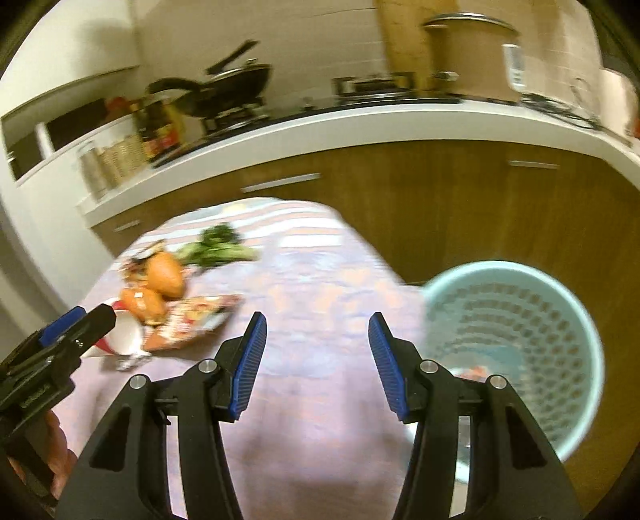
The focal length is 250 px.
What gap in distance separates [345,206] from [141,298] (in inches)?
14.49

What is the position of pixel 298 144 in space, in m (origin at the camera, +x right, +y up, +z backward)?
(-0.034, 0.189, -0.370)

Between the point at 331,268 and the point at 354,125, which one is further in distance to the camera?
the point at 354,125

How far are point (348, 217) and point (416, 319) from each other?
0.995 feet

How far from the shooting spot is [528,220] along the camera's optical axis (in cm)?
40.0

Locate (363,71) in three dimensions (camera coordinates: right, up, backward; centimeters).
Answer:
(15.8, 68.7, -68.9)

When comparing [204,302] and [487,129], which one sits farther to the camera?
[487,129]

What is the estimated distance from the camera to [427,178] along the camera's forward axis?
0.390 metres

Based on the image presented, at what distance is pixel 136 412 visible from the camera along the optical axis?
0.158ft

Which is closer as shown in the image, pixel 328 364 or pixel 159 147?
pixel 328 364

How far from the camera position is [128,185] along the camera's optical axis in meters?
0.482

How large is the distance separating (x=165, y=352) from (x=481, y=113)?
0.545 metres

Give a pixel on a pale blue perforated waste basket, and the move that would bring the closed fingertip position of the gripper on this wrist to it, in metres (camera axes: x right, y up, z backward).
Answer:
[520, 340], offset (0.315, -0.089, -0.147)

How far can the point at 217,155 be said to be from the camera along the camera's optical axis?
0.390 m

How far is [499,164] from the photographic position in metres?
0.339

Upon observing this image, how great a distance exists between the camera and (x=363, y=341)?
184mm

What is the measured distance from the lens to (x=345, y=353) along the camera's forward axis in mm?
179

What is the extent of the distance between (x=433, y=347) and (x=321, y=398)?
0.247 metres
